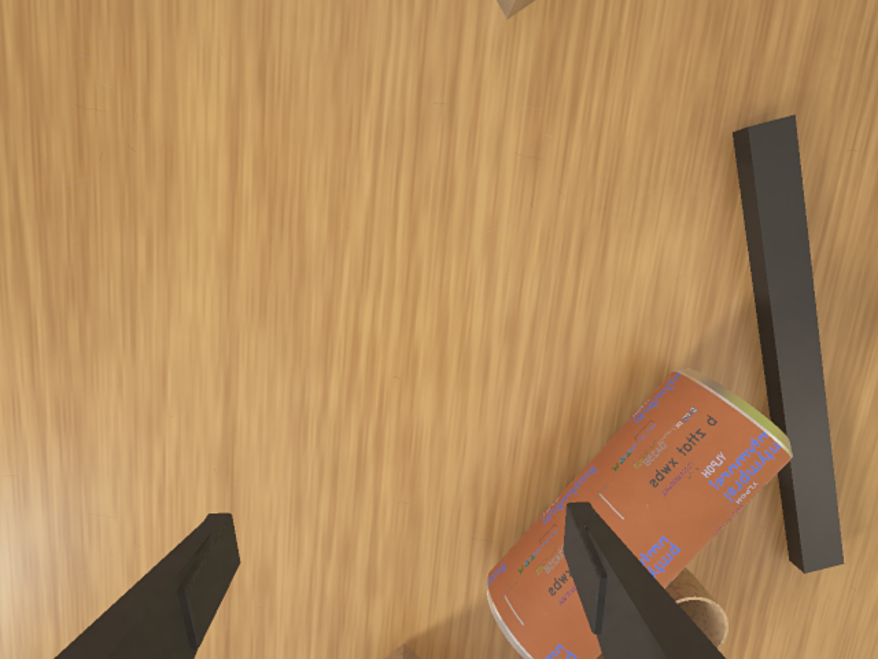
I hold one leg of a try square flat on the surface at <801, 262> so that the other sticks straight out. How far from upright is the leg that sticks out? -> About 0°.
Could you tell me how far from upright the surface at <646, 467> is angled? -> About 36°.
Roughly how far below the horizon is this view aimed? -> About 79°.
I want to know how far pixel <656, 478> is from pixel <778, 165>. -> About 139 mm.
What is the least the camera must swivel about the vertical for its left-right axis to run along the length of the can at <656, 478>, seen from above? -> About 51°.
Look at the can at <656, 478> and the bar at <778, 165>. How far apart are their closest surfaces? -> About 20 mm.
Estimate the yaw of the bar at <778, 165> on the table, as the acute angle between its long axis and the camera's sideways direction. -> About 76°.
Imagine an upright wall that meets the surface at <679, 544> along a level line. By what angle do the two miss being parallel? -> About 83°.
